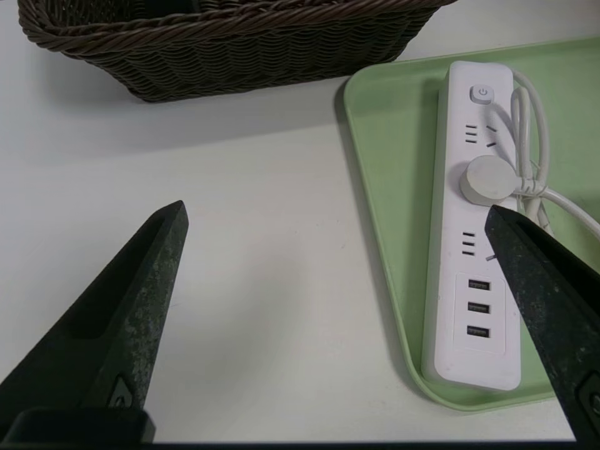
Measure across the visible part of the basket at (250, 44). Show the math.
Physical span ≈ 25.0 cm
Edge pixels: (52, 50), (401, 50)
Span in the image = 401 − 52 = 349 px
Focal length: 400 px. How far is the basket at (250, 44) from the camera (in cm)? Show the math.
Depth = focal length × physical span ÷ span in the image = 400 × 25.0 ÷ 349 = 28.7 cm
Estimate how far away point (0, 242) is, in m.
0.30
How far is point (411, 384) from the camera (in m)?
0.25
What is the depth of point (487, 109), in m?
0.29
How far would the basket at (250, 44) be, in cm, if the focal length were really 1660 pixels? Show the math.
Depth = focal length × physical span ÷ span in the image = 1660 × 25.0 ÷ 349 = 118.9 cm
